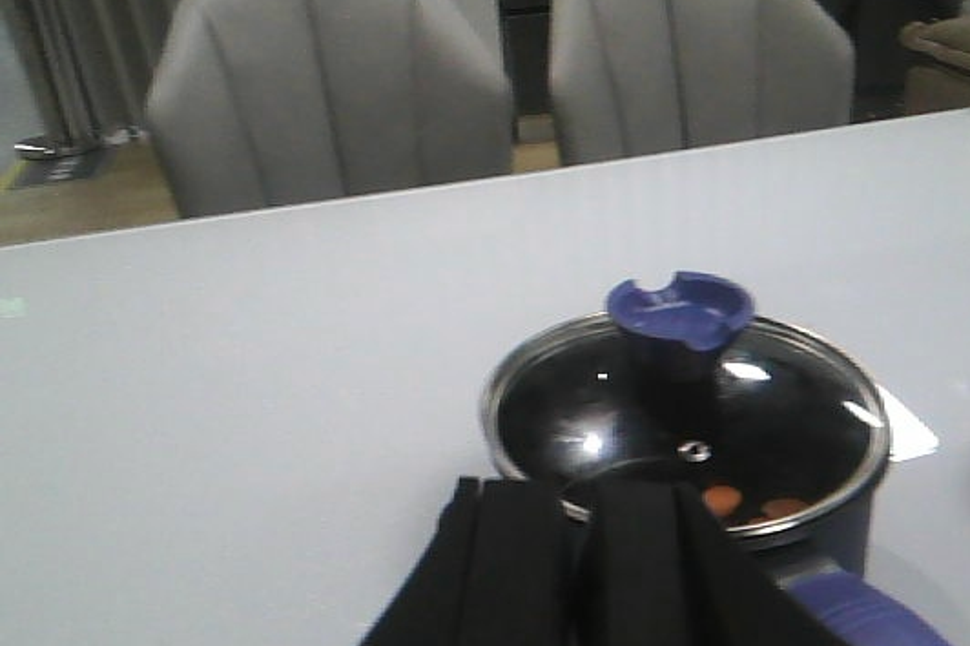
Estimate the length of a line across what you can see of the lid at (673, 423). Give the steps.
True span ≈ 16.6 cm
Edge pixels: (483, 419), (888, 429)
Apparent span = √((888 - 483)² + (429 - 419)²) = 405 px
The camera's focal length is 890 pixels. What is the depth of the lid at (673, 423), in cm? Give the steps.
Depth = focal length × true span / apparent span = 890 × 16.6 / 405 = 36.5 cm
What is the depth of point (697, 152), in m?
0.967
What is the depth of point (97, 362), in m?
0.618
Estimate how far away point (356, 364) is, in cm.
60.3
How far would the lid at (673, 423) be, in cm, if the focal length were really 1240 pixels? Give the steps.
Depth = focal length × true span / apparent span = 1240 × 16.6 / 405 = 50.8 cm
